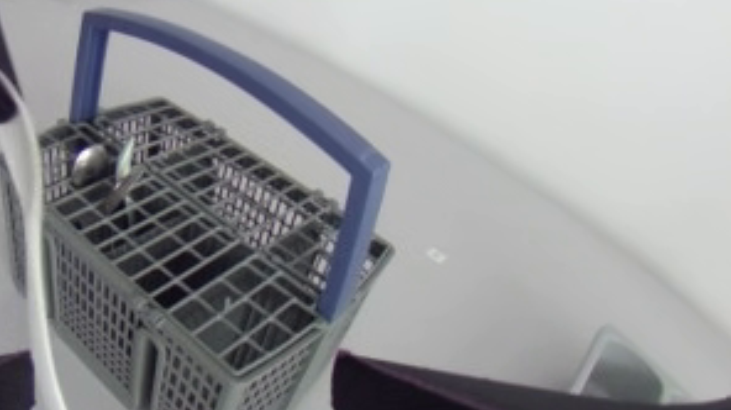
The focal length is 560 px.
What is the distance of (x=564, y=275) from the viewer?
0.62 m

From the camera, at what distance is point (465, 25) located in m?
0.75

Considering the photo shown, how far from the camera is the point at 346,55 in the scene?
0.87 metres

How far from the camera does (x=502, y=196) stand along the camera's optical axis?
713 millimetres

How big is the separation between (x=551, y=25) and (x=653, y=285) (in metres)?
0.35

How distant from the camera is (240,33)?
881mm

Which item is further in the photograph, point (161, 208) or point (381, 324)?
point (381, 324)

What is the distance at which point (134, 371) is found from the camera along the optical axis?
0.950 ft

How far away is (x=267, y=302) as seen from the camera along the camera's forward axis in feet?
0.94

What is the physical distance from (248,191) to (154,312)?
13.8 centimetres

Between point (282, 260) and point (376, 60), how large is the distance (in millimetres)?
591

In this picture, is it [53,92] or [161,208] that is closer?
[161,208]

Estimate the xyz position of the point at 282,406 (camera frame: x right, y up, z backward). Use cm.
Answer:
(-4.6, -12.3, -32.8)

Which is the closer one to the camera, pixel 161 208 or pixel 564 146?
pixel 161 208

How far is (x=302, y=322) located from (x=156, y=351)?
0.08m

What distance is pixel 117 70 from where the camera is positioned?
0.66 meters

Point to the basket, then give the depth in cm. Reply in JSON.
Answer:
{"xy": [191, 263], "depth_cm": 28.8}

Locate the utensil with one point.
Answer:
(40,275)

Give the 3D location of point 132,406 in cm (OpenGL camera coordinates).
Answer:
(-14.0, -12.8, -31.3)
